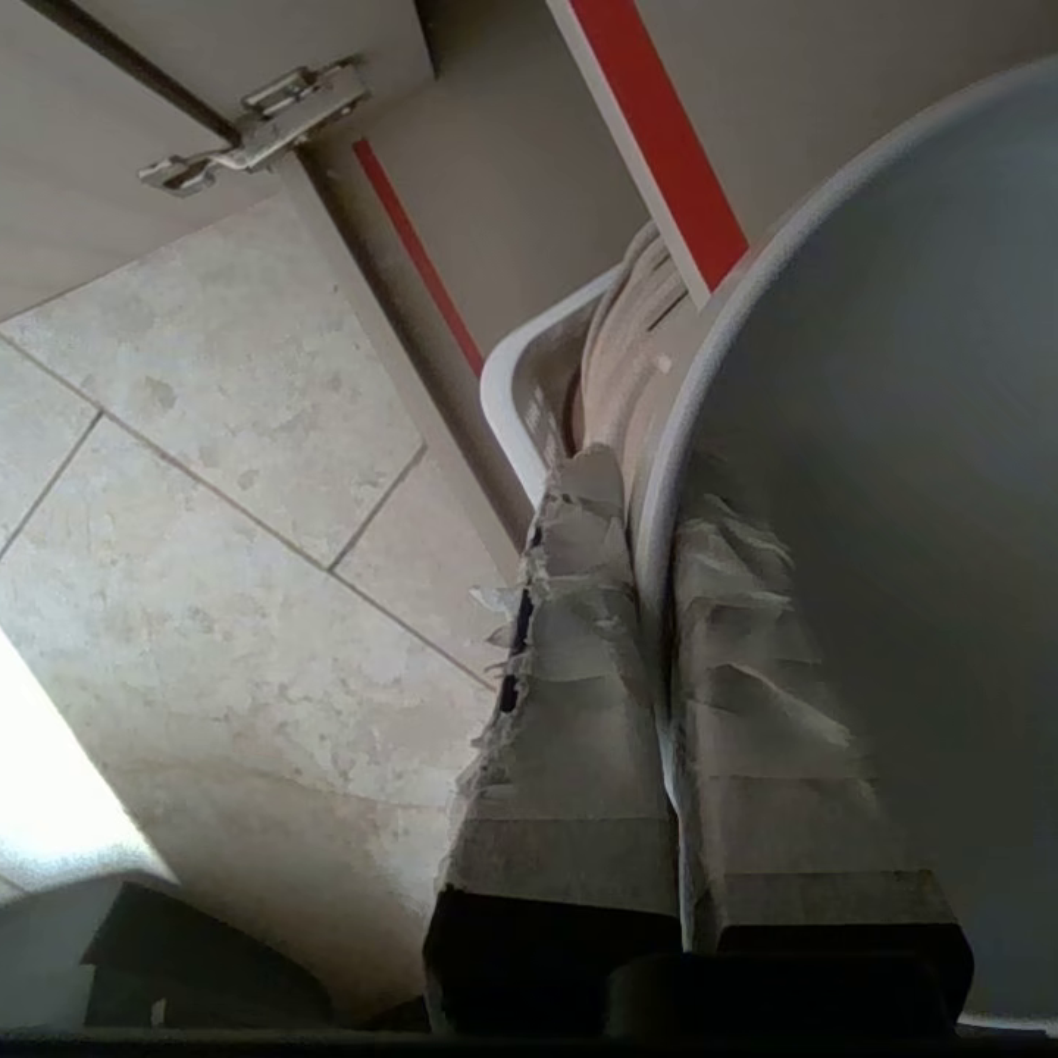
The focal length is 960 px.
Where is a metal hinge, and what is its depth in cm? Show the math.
Position in the image: (310, 97)
Endpoints: (161, 188), (357, 69)
Span in the image = sqrt((357 - 161)^2 + (188 - 69)^2) = 229 px
Actual span: about 11.1 cm
Distance from the camera = focal length * actual span / span in the image = 960 * 11.1 / 229 = 46.5 cm
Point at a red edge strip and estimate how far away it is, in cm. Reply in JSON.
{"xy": [363, 149], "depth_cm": 55.0}
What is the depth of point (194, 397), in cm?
64.3
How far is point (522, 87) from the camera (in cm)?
54.3
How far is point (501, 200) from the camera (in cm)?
55.2
